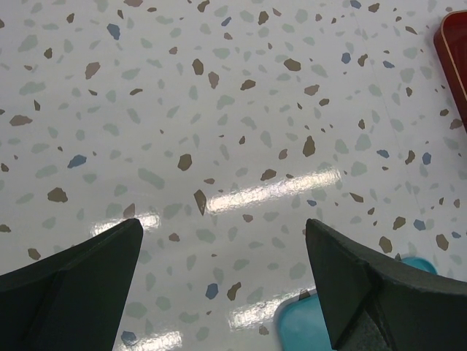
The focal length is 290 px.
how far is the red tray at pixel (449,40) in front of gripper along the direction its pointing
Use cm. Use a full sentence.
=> The along-axis distance from the fingertips to the red tray works out to 30.1 centimetres.
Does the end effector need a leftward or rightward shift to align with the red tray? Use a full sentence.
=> For alignment with the red tray, the direction of travel is right.
